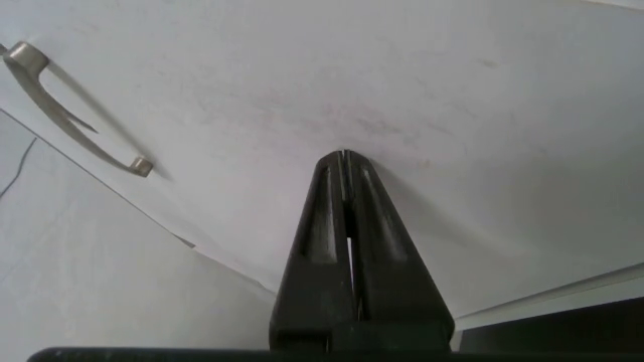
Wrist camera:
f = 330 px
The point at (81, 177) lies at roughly 949 mm from the camera.
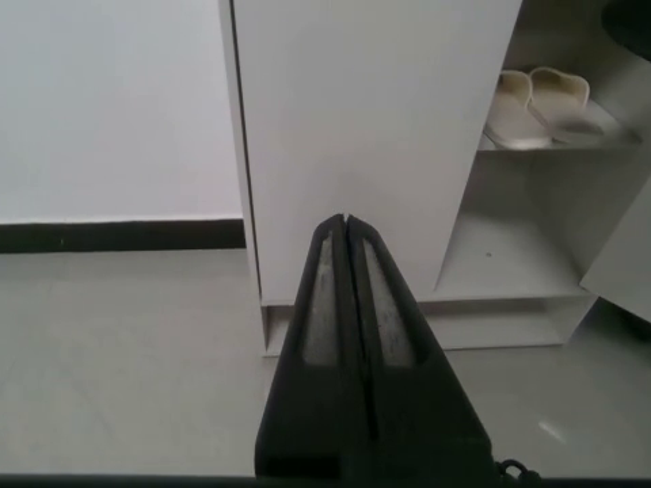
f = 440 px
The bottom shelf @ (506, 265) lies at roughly 637 mm from the camera.
